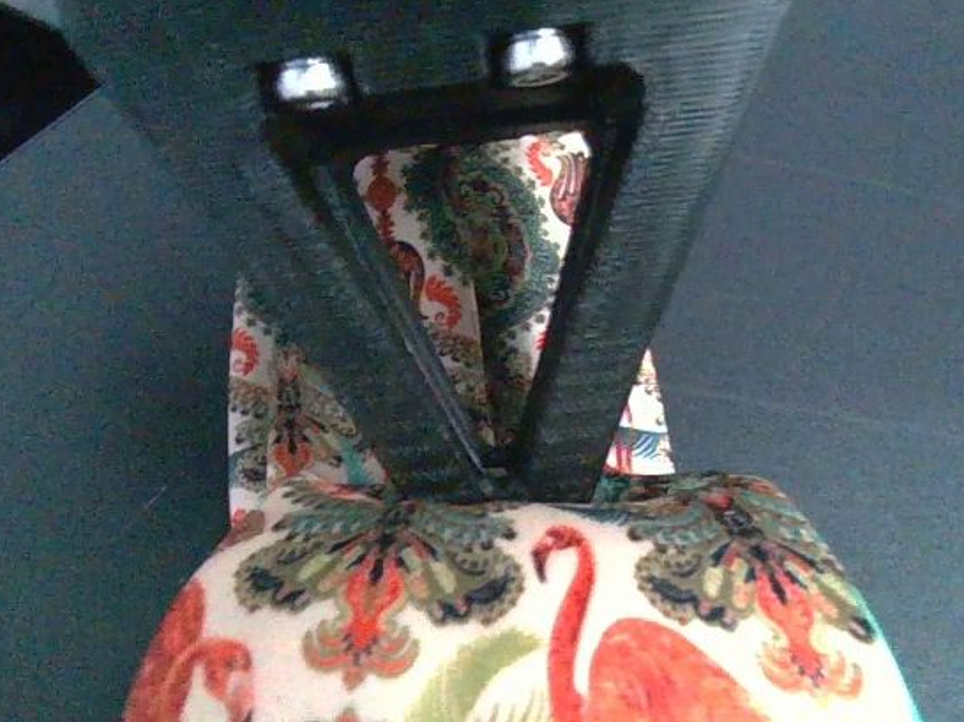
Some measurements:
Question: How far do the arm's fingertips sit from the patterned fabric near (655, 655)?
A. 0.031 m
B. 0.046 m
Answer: B. 0.046 m

